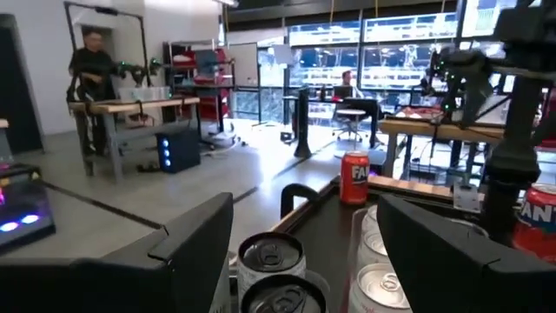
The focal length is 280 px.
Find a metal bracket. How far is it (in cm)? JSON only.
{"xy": [464, 190], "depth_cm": 71.9}
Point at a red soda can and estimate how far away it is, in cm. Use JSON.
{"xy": [533, 239], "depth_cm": 46.8}
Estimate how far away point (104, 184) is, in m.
3.063
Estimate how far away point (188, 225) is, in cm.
7.6
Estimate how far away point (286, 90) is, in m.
4.943
